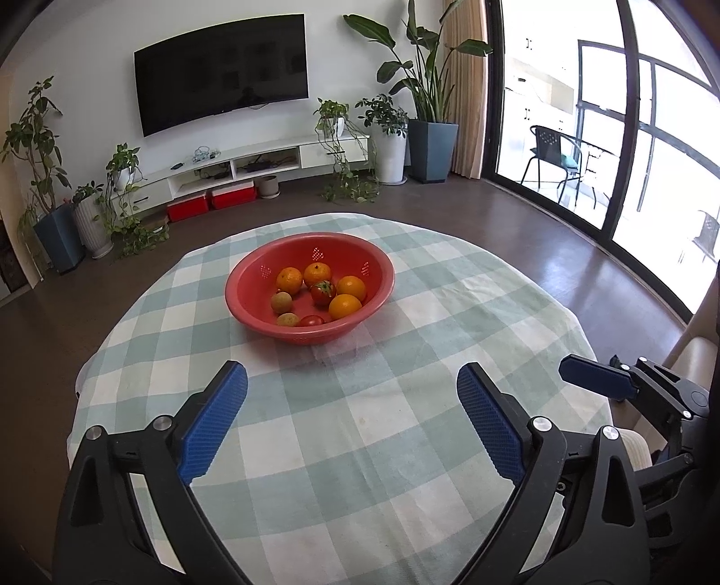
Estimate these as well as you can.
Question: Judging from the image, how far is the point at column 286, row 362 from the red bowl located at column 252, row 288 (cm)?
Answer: Roughly 11.2 cm.

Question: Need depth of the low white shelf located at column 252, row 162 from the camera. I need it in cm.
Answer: Roughly 194.9 cm.

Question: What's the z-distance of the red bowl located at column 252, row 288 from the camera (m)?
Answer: Roughly 0.340 m.

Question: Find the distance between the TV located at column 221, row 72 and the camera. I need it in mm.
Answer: Roughly 1420 mm.

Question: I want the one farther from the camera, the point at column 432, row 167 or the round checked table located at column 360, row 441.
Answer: The point at column 432, row 167.

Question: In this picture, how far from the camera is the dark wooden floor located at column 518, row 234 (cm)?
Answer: Roughly 154.9 cm.

